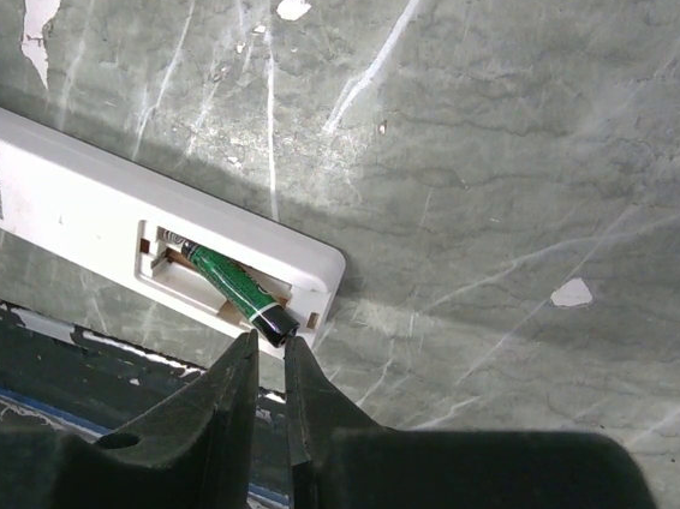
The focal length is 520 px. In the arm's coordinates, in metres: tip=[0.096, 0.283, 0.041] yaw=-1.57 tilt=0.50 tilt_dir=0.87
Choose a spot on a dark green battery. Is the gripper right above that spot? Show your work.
Dark green battery: at (261, 310)
Going straight down, the gripper lands at: (309, 289)
Error right in the image ~ -0.004 m
Error up in the image ~ 0.008 m, ignoring height (the point only appears below the landing spot because of the viewpoint)
Image right, in the arm's axes = (cos(yaw), sin(yaw)) = (cos(-1.57), sin(-1.57)) = (0.001, -1.000)
Image up, in the arm's axes = (-sin(yaw), cos(yaw)) = (1.000, 0.001)
Move = error right * image right + error up * image up = -0.004 * (0.001, -1.000) + 0.008 * (1.000, 0.001) = (0.008, 0.004) m
Target = tip + move = (0.096, 0.283) + (0.008, 0.004) = (0.104, 0.287) m
Length of the move = sqrt(0.008**2 + 0.004**2) = 0.009 m
Lined up (within 0.02 m)? 0.009 < 0.02, so yes
